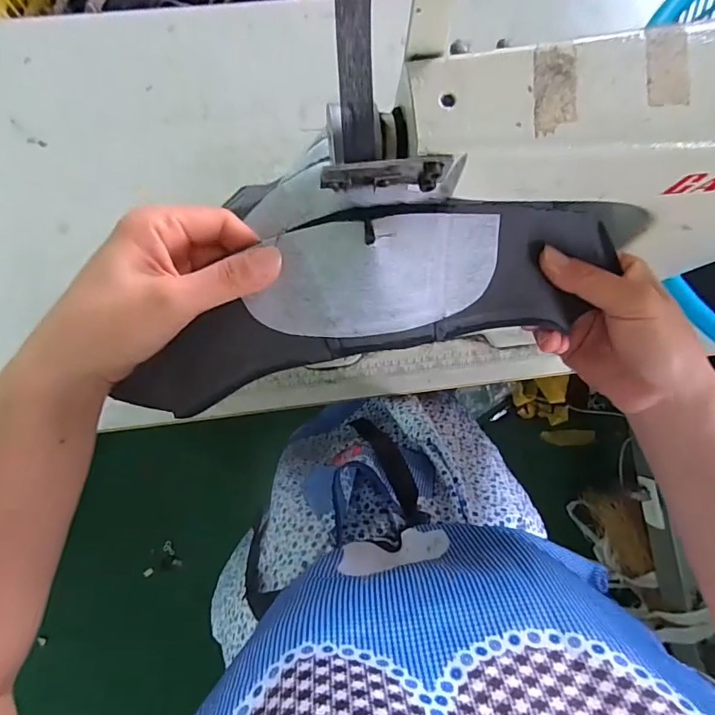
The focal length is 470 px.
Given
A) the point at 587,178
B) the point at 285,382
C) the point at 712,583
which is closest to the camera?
the point at 587,178

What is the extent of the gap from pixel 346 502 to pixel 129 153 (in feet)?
1.736

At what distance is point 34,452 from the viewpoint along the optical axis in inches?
9.41

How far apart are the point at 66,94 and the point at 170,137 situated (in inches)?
5.26

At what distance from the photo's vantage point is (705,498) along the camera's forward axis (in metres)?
0.292

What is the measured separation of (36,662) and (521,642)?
1.590 metres

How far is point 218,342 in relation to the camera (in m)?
0.266

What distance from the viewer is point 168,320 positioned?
9.29 inches

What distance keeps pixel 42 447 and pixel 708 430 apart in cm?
37.1

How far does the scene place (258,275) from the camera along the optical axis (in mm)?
248

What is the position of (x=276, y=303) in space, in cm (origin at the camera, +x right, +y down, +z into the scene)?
(-4.4, -2.9, 25.8)

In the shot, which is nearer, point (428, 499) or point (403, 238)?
point (403, 238)

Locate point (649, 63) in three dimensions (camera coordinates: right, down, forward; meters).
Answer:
(0.135, -0.136, 0.219)

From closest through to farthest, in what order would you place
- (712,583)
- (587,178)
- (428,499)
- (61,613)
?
1. (587,178)
2. (712,583)
3. (428,499)
4. (61,613)

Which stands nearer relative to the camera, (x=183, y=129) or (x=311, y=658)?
(x=311, y=658)

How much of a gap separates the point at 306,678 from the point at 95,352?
0.177m

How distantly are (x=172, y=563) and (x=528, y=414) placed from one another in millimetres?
1040

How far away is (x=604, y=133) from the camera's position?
214mm

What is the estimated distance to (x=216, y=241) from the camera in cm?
26.4

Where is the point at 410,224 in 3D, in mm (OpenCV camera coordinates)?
(27, -69, 244)

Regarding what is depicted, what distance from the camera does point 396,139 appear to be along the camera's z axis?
9.06 inches

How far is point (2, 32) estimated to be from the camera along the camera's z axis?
581 mm
